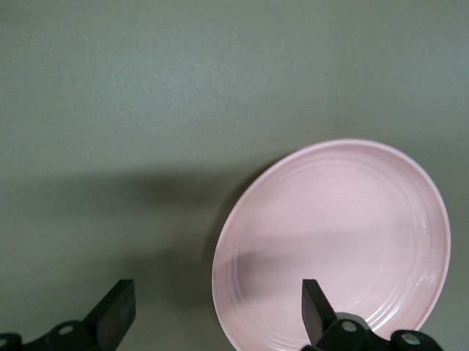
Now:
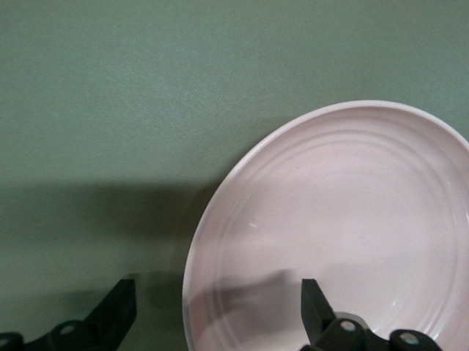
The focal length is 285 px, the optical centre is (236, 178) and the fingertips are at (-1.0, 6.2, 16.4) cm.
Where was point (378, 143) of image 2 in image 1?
[355, 165]
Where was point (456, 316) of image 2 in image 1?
[413, 294]
